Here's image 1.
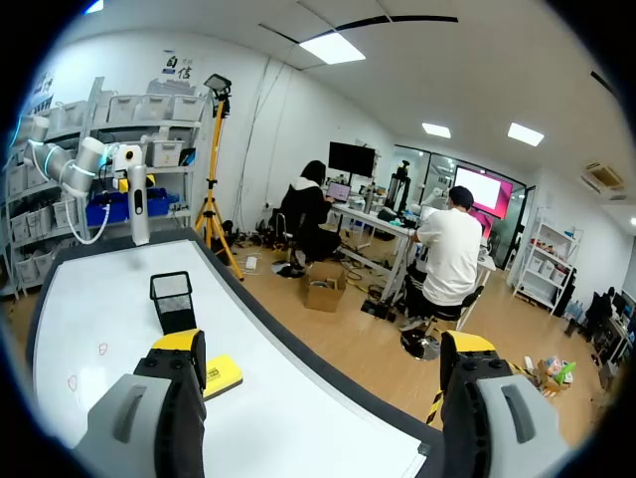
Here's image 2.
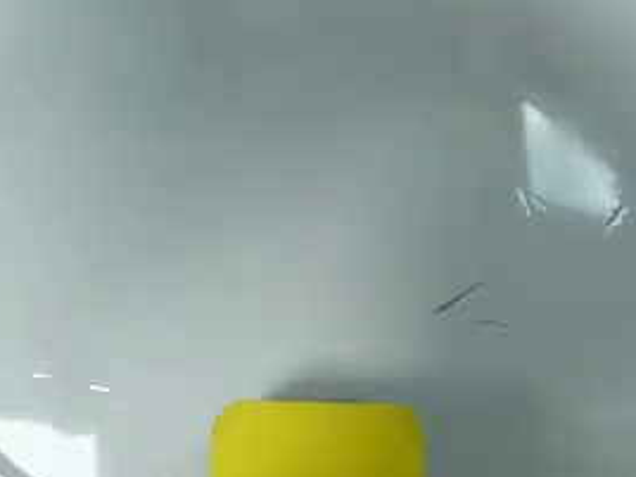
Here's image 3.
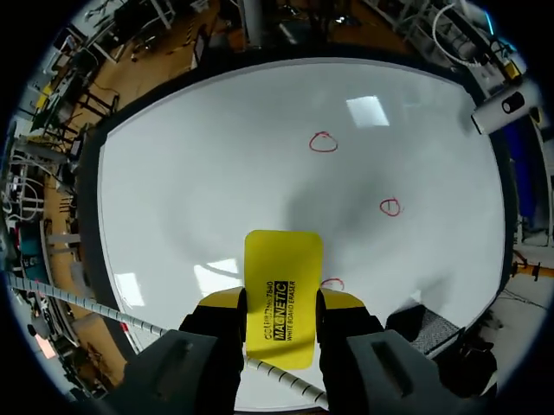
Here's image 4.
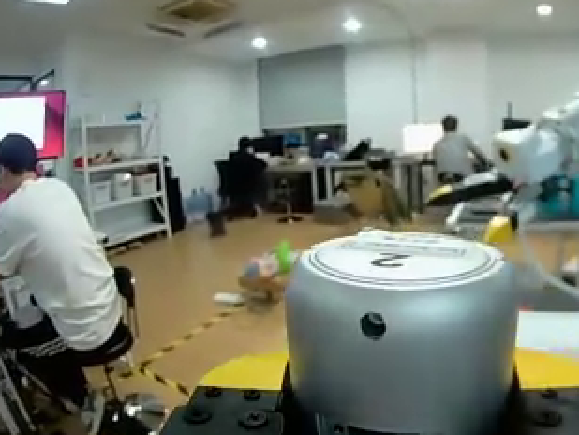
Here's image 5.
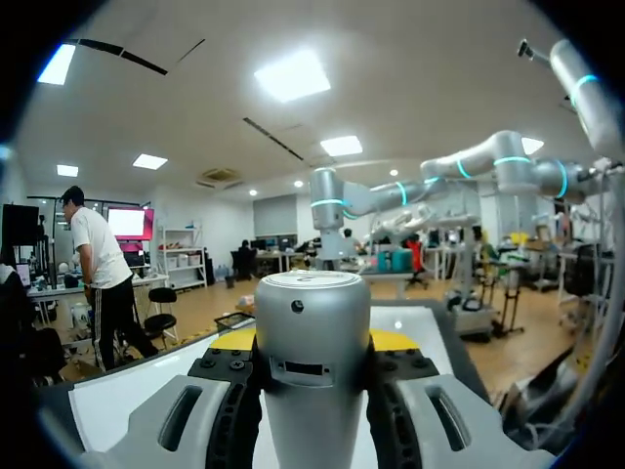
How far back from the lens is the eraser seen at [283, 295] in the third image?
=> 0.10 metres
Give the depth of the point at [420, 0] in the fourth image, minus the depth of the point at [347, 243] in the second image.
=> 3.34 metres
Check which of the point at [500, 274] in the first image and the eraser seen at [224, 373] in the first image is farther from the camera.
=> the point at [500, 274] in the first image
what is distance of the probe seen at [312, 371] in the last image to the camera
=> 0.07 metres
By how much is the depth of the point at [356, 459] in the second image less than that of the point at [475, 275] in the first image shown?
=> 1.00 metres
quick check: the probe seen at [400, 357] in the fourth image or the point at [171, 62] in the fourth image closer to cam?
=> the probe seen at [400, 357] in the fourth image
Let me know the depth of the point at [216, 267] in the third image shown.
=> 0.20 metres
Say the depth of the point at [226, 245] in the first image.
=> 1.82 metres
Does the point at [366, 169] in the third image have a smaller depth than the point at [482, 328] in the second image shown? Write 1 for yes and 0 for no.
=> 0
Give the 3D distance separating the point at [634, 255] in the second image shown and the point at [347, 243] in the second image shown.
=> 0.12 metres
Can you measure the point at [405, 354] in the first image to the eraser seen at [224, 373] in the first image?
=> 1.48 metres
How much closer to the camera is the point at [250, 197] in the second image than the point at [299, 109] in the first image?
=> 2.60 metres
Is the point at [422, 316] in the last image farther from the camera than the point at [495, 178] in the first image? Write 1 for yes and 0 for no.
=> 0
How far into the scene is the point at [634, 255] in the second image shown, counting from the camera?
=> 0.17 metres
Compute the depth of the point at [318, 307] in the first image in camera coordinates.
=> 1.68 metres
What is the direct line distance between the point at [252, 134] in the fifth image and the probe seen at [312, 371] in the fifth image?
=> 3.19 metres
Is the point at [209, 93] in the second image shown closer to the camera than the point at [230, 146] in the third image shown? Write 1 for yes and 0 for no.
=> 1
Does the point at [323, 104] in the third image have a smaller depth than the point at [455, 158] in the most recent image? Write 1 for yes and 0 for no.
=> 1
